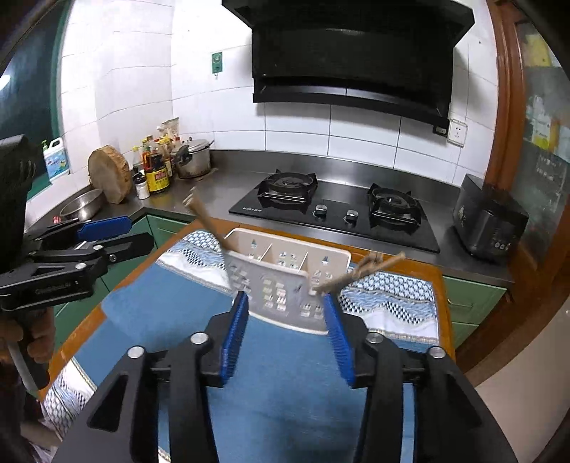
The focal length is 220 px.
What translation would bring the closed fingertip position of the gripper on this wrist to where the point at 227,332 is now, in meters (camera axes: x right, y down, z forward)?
(-0.025, 0.001, -0.045)

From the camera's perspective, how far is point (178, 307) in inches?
15.49

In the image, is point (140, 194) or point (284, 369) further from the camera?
point (140, 194)

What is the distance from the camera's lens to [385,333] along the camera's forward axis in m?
0.345

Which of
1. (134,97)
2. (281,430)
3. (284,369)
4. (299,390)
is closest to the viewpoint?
(281,430)

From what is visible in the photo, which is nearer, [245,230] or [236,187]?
[245,230]

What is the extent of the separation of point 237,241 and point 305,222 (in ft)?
1.233

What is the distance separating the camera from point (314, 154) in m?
1.009

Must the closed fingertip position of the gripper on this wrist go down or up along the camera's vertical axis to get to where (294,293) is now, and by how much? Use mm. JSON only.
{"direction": "down", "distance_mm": 37}

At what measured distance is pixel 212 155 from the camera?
3.812ft

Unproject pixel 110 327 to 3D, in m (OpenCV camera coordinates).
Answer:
(-0.373, 0.182, 0.336)

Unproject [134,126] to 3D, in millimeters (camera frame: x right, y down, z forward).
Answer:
(-816, -636, 868)

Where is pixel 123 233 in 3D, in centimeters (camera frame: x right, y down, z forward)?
(-16.5, -0.9, 18.1)

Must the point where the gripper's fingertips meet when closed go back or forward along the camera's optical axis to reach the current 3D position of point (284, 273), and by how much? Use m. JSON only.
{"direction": "forward", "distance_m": 0.163}

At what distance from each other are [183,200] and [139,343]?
2.270ft

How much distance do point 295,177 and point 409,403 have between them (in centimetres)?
87.6

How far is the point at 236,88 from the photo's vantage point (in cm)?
91.7

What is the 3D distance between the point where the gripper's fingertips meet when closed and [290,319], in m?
0.244

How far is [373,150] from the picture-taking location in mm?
898

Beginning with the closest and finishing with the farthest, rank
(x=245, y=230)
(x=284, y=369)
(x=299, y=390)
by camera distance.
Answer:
(x=299, y=390) < (x=284, y=369) < (x=245, y=230)

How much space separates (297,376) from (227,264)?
8.30 inches

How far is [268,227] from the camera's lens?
2.248 feet

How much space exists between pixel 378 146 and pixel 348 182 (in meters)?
0.233

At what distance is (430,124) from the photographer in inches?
26.62

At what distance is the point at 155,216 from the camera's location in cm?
84.3

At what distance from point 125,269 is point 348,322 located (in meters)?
1.022

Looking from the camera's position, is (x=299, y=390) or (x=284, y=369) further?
(x=284, y=369)
